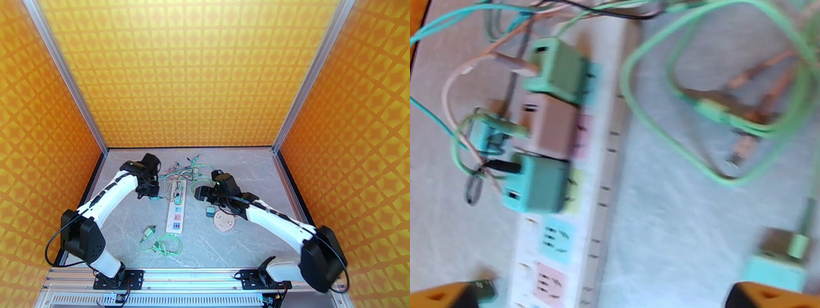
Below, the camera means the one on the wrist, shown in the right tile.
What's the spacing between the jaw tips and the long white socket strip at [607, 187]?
6.3 in
